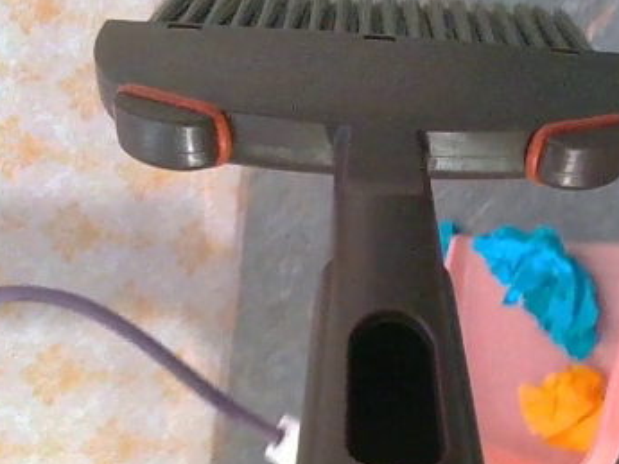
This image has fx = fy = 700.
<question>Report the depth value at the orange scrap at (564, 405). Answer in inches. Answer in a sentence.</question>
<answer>The orange scrap at (564, 405) is at a depth of 13.6 inches.</answer>
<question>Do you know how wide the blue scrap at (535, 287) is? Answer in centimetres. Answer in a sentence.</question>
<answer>The blue scrap at (535, 287) has a width of 3.7 centimetres.</answer>
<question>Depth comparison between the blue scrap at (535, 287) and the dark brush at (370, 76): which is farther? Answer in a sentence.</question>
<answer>Out of the blue scrap at (535, 287) and the dark brush at (370, 76), the one further from the camera is the blue scrap.</answer>
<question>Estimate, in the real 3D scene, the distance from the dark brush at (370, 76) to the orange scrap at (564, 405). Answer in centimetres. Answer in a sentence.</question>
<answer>Measured point to point, the dark brush at (370, 76) and the orange scrap at (564, 405) are 23.1 centimetres apart.</answer>
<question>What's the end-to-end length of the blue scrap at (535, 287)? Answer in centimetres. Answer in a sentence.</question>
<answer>A ruler laid along the blue scrap at (535, 287) would read about 8.0 centimetres.</answer>
